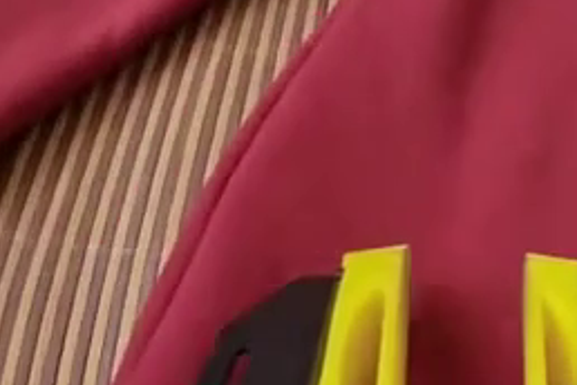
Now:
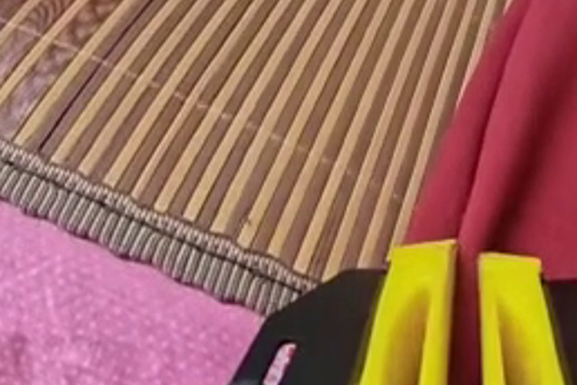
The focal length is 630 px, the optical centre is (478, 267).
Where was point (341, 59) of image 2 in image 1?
out of view
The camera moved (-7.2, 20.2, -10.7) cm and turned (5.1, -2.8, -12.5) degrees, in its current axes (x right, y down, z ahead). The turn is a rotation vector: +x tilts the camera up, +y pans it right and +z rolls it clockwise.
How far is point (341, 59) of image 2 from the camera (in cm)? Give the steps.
In image 1: out of view, so can't triangulate
Estimated depth ≈ 23.7 cm
